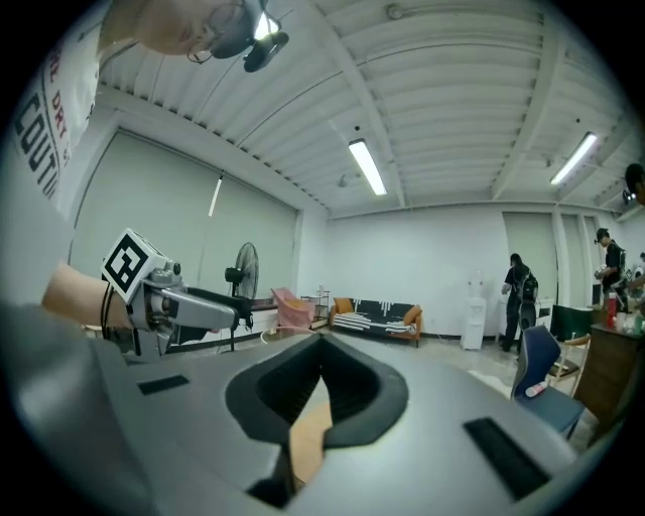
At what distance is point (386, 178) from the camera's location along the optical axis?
2456 millimetres

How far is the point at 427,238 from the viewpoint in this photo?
9.208ft

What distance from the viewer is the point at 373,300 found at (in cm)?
317.9

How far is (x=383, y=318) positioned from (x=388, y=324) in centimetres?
28.6

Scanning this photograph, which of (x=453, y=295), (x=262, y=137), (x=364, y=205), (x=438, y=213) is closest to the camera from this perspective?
(x=262, y=137)

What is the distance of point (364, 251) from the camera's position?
3515 mm

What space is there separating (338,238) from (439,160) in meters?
2.762

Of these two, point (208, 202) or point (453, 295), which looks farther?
point (453, 295)

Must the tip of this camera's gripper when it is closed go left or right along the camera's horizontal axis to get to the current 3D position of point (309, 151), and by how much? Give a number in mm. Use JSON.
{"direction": "left", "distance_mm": 207}

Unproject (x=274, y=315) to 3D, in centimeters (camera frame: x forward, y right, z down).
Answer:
(267.3, -92.6, 107.0)

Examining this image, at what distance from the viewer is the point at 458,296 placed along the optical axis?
2331 millimetres

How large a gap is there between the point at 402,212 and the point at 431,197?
71.6 cm

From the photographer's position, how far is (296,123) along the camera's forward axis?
150.4 centimetres

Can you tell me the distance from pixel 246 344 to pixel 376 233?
3376 mm

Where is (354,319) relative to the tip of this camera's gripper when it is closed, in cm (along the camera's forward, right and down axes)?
(259.9, 56.9, 109.3)

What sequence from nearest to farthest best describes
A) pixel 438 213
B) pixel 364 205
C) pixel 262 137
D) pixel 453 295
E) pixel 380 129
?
pixel 380 129 < pixel 262 137 < pixel 453 295 < pixel 438 213 < pixel 364 205

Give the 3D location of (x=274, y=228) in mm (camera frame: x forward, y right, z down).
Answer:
(2869, -970, -597)

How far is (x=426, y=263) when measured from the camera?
9.052ft

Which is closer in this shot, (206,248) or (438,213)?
(206,248)

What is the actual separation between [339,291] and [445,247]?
257.4 cm

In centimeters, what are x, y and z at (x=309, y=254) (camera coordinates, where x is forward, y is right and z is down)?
(341.6, -32.3, -9.6)

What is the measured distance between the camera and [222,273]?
6.695ft

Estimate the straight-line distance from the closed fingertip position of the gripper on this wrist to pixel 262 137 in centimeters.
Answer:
251.5

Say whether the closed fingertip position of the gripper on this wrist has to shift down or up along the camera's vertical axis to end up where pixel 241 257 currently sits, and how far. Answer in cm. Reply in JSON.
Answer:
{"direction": "up", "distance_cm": 6.8}

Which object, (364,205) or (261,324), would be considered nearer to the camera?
(261,324)

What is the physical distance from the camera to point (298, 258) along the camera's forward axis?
3144 mm

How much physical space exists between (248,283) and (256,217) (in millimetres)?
1482
